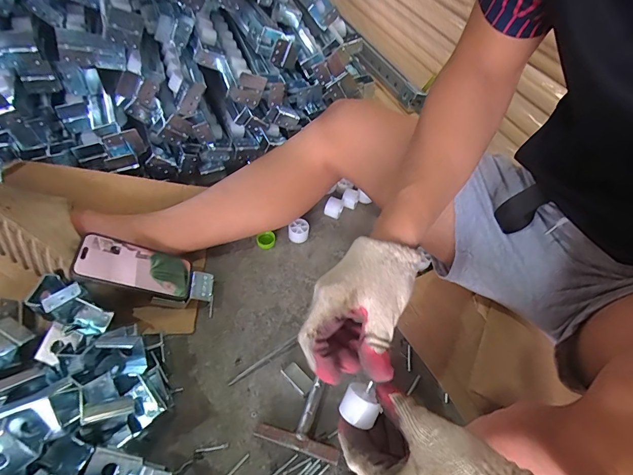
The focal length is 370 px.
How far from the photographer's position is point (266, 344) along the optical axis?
0.53m

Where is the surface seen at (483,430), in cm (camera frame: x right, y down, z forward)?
(17.8, 20.6, 39.5)

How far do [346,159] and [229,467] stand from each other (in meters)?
0.44

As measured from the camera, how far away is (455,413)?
0.48m

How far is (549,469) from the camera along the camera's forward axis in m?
0.32

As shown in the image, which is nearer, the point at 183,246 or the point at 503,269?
the point at 503,269

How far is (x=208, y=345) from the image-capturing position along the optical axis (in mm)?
521

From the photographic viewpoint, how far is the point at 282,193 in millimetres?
570

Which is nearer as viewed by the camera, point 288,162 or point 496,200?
point 496,200

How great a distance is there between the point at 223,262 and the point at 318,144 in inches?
9.55

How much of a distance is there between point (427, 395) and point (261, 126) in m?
0.50

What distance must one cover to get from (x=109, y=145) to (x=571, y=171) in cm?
63.5

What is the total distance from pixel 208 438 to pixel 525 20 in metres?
0.55

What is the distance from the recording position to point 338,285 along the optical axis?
0.33 meters

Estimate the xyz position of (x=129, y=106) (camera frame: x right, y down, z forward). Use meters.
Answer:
(-0.304, -0.212, 0.601)

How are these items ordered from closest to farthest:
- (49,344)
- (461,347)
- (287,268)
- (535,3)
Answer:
1. (535,3)
2. (49,344)
3. (461,347)
4. (287,268)

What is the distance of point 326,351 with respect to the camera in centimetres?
32.4

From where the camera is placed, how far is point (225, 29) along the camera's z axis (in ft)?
2.29

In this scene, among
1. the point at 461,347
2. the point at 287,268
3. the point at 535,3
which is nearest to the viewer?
the point at 535,3

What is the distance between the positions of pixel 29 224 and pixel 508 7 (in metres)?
0.58

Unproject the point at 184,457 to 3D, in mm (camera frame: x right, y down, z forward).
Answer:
(-159, 265, 446)

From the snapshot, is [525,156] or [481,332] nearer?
[525,156]

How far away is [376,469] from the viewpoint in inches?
11.18
